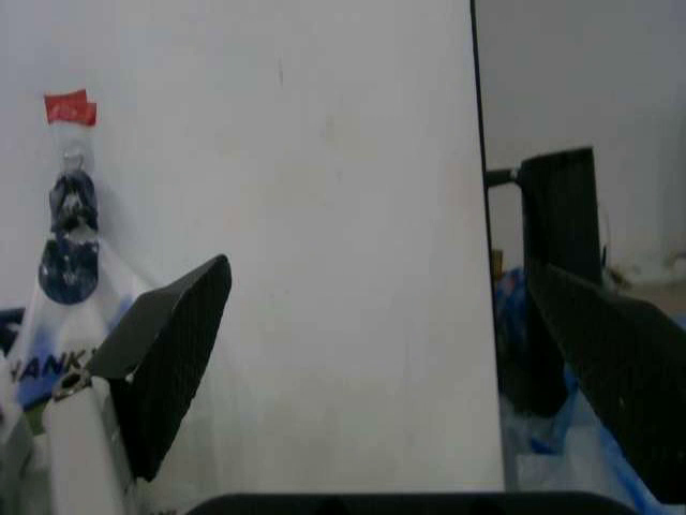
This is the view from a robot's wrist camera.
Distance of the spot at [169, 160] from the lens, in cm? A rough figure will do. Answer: 43 centimeters.
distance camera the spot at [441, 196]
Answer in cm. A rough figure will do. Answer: 44 centimeters.
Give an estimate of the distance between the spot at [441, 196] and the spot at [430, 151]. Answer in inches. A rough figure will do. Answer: 2 inches.
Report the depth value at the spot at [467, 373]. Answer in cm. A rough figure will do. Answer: 45 centimeters.
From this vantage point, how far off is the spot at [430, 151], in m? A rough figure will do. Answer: 0.44 meters.
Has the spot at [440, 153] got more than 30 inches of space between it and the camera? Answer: No.
